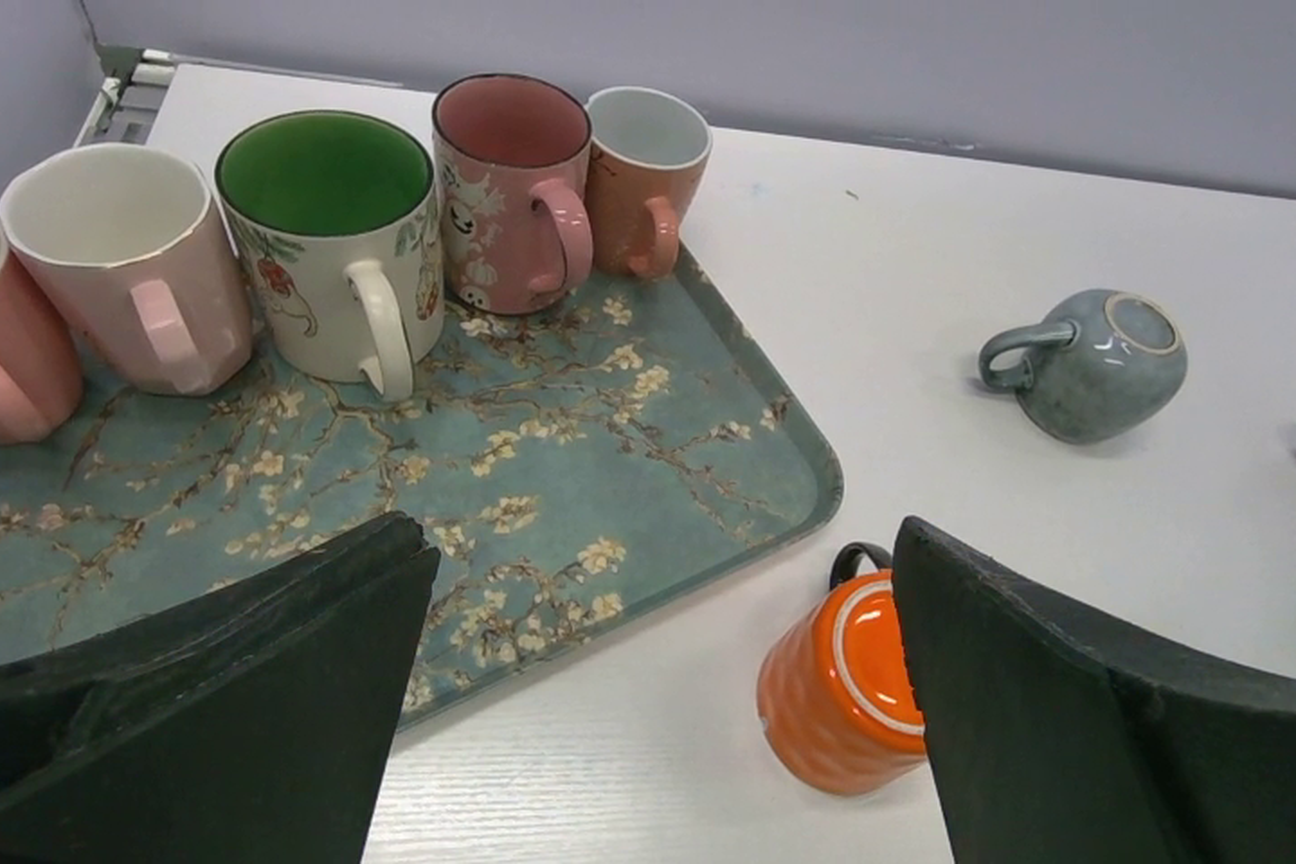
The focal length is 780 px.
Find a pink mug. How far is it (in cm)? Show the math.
Pixel: (510, 121)
Edges: (508, 74), (526, 311)
Size in pixels = sqrt((526 - 508)**2 + (311 - 74)**2) = 238 px
Real size ~ 13.5 cm
Depth = focal length * real size / size in pixels = 780 * 13.5 / 238 = 44.2 cm
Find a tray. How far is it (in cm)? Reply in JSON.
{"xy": [605, 458], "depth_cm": 45.7}
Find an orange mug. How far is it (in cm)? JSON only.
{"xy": [843, 724], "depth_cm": 33.2}
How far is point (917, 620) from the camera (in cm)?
13.1
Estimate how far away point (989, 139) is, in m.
0.728
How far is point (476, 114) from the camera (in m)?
0.439
